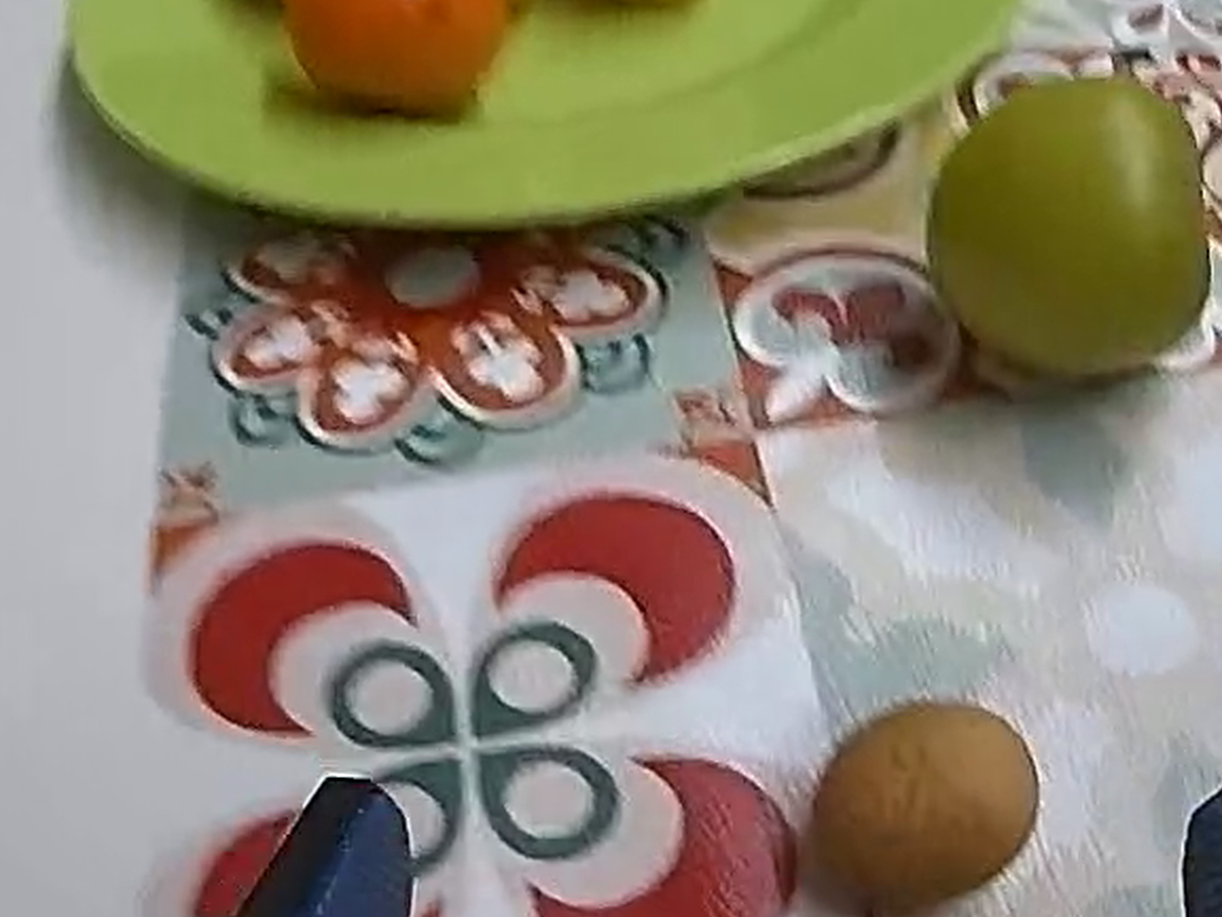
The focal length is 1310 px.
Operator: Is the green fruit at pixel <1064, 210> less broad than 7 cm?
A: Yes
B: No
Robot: A: Yes
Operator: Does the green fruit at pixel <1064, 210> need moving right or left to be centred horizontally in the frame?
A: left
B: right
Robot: A: left
